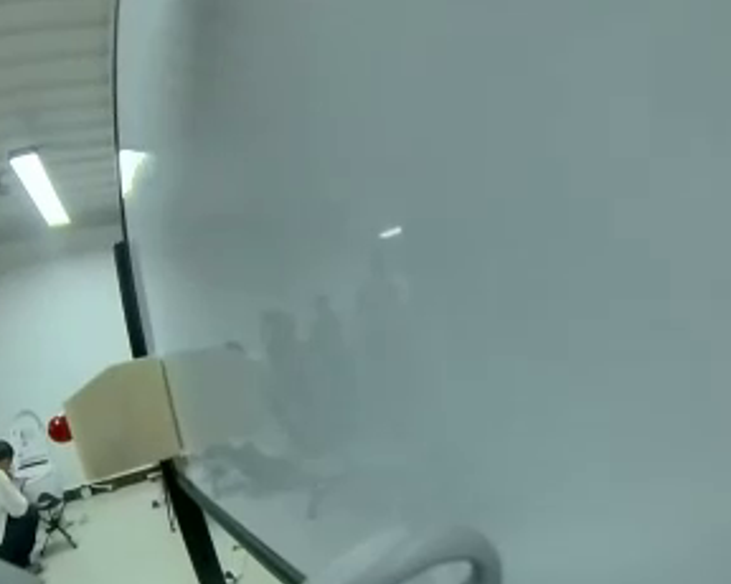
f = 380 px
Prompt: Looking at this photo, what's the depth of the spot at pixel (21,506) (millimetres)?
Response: About 1534 mm.

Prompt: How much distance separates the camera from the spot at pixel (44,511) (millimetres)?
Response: Maybe 1899 mm.

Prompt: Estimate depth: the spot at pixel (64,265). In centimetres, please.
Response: Maybe 346.2 cm.

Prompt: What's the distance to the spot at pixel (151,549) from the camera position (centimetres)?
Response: I'd say 181.5 cm.

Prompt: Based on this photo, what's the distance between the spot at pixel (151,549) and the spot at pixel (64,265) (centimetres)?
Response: About 308.3 cm apart.

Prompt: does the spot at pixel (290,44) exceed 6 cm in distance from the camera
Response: Yes

